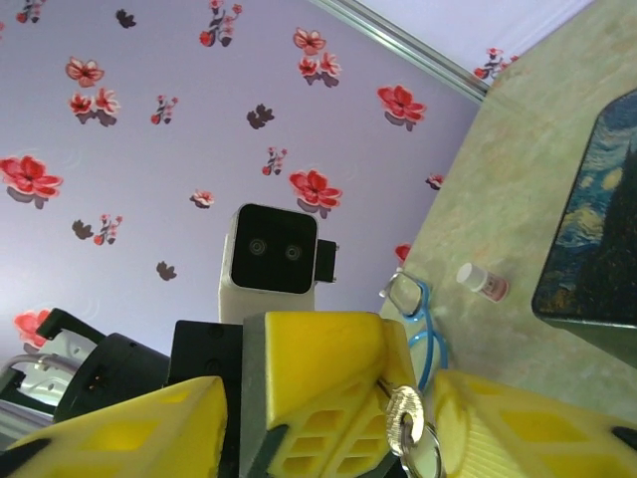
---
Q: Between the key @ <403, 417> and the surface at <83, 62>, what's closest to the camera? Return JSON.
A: {"value": "key @ <403, 417>"}
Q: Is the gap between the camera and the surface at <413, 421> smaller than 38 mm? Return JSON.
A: {"value": false}
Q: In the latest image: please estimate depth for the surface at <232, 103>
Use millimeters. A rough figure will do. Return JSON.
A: {"value_mm": 799}
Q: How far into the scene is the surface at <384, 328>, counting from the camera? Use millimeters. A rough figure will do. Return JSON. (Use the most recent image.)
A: {"value_mm": 104}
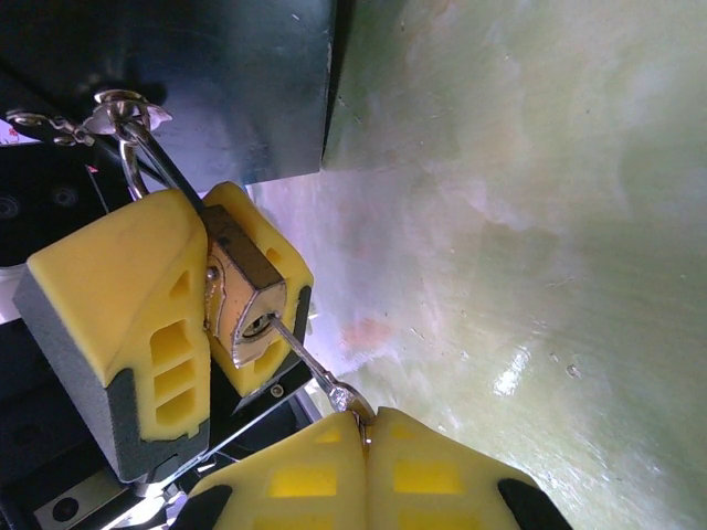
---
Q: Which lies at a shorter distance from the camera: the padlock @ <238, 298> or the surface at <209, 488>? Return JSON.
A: {"value": "surface at <209, 488>"}
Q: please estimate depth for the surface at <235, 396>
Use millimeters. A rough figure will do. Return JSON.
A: {"value_mm": 135}
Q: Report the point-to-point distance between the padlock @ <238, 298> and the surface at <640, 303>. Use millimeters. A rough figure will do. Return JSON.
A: {"value_mm": 75}
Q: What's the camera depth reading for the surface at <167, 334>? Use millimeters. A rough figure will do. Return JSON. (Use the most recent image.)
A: {"value_mm": 95}
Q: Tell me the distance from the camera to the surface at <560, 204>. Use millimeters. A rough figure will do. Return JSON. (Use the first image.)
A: {"value_mm": 417}
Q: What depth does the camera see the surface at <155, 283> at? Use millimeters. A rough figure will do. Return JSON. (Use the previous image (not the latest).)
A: {"value_mm": 764}
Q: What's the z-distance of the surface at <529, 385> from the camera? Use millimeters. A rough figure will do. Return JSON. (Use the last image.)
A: {"value_mm": 104}
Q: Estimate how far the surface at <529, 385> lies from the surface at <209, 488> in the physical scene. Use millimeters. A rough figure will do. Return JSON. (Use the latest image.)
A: {"value_mm": 76}
